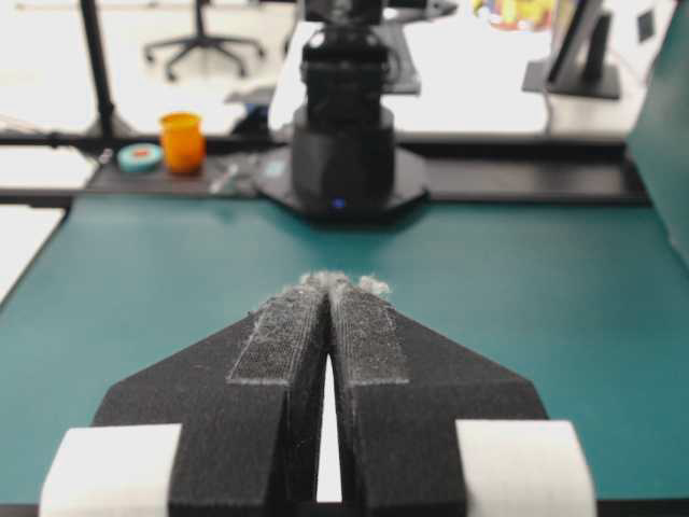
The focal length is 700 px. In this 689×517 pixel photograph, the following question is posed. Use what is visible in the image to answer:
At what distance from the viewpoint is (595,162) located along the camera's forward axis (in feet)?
3.177

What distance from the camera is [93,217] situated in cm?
79.8

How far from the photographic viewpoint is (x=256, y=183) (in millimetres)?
836

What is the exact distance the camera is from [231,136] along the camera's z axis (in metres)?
0.958

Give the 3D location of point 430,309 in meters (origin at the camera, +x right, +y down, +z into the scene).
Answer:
(0.084, 0.038, 0.655)

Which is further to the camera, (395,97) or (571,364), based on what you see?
(395,97)

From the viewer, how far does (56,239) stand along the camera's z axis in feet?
2.461

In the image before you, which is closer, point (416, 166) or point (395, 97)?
point (416, 166)

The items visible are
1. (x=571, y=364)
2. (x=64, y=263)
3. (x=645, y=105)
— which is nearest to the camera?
(x=571, y=364)

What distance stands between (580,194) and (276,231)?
0.379 metres

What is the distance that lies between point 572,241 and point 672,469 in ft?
1.097

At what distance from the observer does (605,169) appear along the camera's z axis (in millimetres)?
946

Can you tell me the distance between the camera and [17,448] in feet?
1.615

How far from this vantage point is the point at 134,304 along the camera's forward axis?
65.0cm

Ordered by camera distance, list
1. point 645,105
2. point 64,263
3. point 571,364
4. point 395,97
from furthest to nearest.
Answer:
point 395,97 > point 645,105 > point 64,263 > point 571,364

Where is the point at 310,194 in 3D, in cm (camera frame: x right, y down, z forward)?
(-3.4, -8.4, 79.6)

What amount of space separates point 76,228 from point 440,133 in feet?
1.670

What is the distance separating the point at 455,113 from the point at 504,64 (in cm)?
33.0

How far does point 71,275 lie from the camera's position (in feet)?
2.265

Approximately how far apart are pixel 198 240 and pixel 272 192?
11.0 cm

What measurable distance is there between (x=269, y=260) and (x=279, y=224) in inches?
3.21

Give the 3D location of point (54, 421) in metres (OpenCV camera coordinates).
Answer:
(-0.210, 0.113, 0.515)

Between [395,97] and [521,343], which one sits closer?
[521,343]
